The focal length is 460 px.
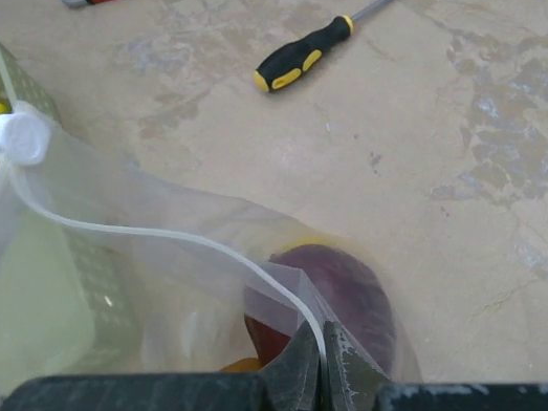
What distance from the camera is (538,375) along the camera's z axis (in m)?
0.297

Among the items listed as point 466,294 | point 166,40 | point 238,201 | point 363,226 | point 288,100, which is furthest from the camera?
point 166,40

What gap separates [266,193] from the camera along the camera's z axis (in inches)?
15.33

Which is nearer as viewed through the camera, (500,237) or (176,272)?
(500,237)

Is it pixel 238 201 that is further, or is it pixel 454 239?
pixel 238 201

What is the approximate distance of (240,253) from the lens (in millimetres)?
372

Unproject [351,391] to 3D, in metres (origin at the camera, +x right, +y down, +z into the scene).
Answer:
(0.014, 0.035, 0.083)

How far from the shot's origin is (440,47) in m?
0.405

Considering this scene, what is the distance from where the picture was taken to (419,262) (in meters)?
0.342

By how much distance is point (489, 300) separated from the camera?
32.1 cm

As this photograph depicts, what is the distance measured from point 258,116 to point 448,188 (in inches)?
7.06

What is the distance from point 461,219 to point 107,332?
0.276m

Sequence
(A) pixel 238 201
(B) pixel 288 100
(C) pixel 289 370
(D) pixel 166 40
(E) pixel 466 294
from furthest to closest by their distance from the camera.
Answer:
(D) pixel 166 40 > (B) pixel 288 100 > (A) pixel 238 201 > (E) pixel 466 294 > (C) pixel 289 370

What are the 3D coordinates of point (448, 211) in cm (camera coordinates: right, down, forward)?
(14.0, 0.5, 35.1)

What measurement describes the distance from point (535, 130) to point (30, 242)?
0.441 meters

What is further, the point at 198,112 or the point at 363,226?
the point at 198,112

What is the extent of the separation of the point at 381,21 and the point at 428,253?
9.04 inches

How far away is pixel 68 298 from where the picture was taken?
15.39 inches

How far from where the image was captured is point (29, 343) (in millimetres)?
383

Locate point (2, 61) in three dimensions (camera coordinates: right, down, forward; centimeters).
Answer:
(-21.2, -11.3, 38.7)

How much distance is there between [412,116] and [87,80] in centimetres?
31.7

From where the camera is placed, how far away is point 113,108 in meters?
0.454

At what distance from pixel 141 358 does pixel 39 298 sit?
0.346ft
